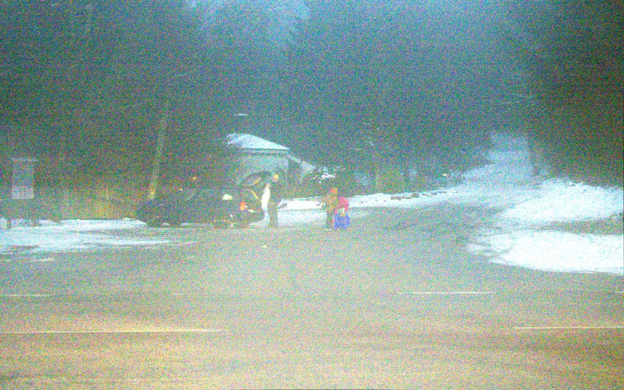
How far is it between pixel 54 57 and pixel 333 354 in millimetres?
28432

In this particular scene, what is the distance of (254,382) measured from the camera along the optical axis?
332 inches

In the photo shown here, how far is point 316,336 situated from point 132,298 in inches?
160

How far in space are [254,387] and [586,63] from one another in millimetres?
28319

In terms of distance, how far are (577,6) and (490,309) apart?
26223mm

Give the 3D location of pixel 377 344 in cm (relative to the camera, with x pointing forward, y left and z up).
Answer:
(1030, -63, -140)

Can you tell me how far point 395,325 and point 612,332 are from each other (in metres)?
2.18

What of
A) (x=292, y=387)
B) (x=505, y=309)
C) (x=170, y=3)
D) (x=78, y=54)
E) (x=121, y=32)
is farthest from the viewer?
(x=170, y=3)

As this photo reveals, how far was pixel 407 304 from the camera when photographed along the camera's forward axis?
547 inches

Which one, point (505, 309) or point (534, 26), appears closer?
point (505, 309)

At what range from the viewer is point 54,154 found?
36.0 meters

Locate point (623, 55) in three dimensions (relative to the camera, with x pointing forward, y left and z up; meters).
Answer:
(34.37, -9.68, 4.15)

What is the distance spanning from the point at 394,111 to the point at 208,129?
28.1 metres

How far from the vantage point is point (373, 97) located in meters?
66.8

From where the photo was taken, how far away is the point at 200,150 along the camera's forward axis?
140 feet

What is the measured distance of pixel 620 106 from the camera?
3354cm

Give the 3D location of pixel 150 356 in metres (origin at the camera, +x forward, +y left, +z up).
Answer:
(9.53, 1.36, -1.41)

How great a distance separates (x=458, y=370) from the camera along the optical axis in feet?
29.3

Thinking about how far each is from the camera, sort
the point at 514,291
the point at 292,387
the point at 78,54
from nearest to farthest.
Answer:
the point at 292,387
the point at 514,291
the point at 78,54

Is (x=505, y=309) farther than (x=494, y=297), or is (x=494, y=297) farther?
(x=494, y=297)

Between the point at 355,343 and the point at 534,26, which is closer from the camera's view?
the point at 355,343

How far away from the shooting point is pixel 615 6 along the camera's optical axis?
39382 millimetres

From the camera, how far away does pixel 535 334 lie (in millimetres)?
10871
